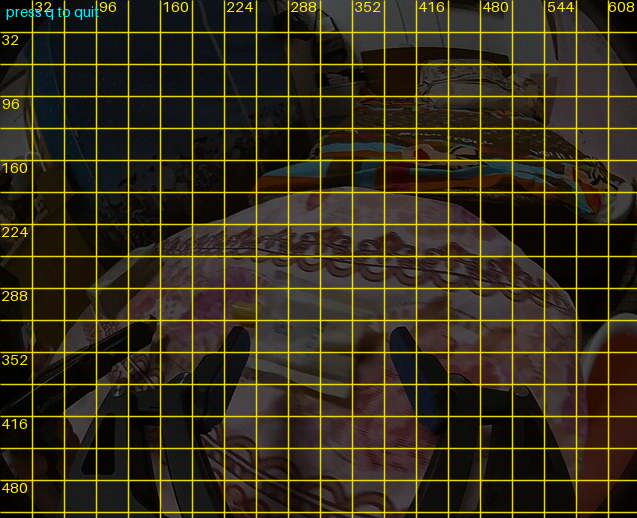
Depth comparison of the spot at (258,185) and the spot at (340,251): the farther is the spot at (258,185).
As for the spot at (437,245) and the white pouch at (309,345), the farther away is the spot at (437,245).
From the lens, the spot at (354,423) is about 0.10 metres away.
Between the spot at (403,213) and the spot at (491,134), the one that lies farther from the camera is the spot at (491,134).
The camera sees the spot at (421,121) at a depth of 1.01 metres.
